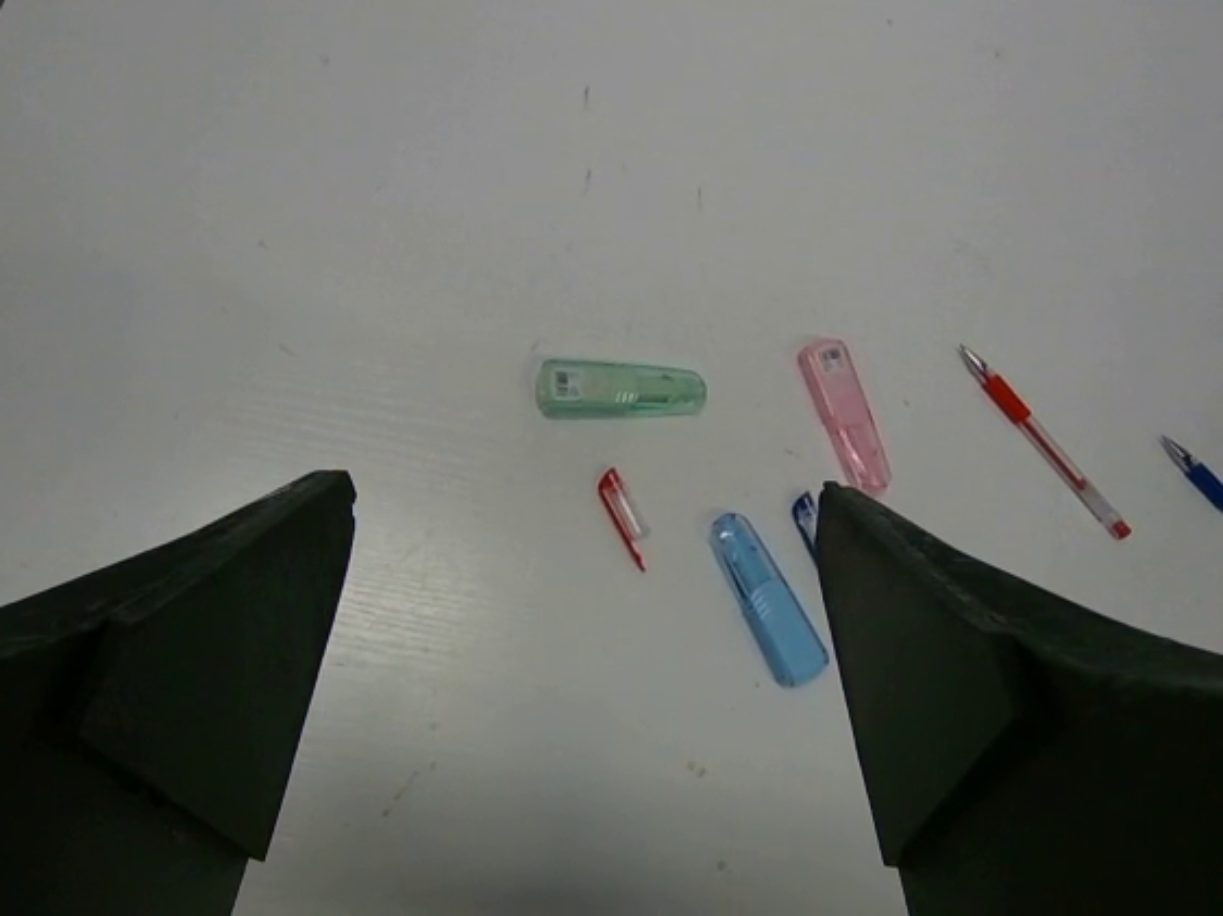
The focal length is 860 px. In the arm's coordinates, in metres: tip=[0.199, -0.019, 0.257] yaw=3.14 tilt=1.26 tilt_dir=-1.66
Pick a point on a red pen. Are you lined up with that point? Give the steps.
Red pen: at (993, 384)
Going straight down, the gripper lands at: (462, 637)
Error right in the image ≈ 0.283 m
Error up in the image ≈ 0.144 m
Image right, in the arm's axes = (cos(yaw), sin(yaw)) = (cos(3.14), sin(3.14)) = (-1.000, 0.002)
Image up, in the arm's axes = (-sin(yaw), cos(yaw)) = (-0.002, -1.000)
Move = error right * image right + error up * image up = 0.283 * (-1.000, 0.002) + 0.144 * (-0.002, -1.000) = (-0.283, -0.143) m
New position = tip + move = (0.199, -0.019) + (-0.283, -0.143) = (-0.084, -0.162) m
Length of the move = sqrt((-0.283)^2 + (-0.143)^2) = 0.317 m
Lined up (within 0.02 m)? 0.317 >= 0.02, so no
